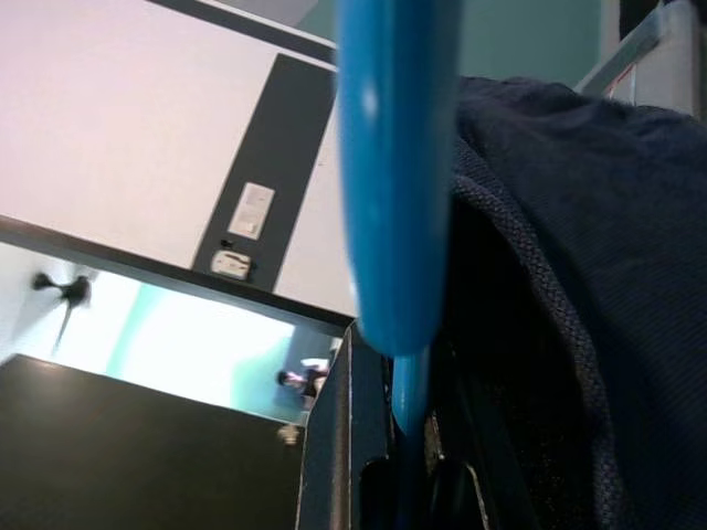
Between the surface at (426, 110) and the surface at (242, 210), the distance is 1096 mm.
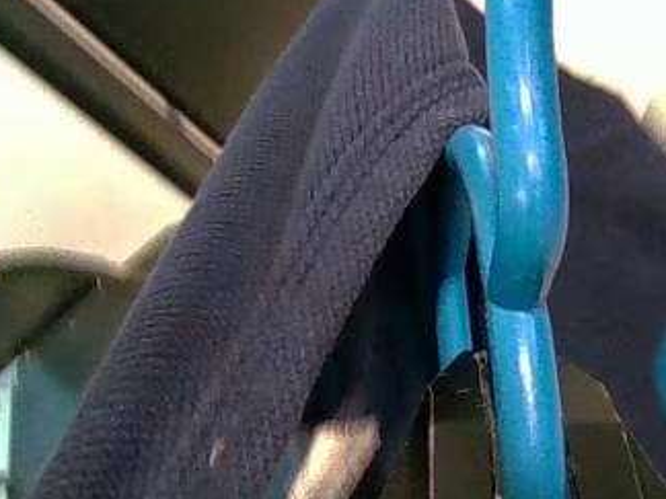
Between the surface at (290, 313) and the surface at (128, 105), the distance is 968 mm.
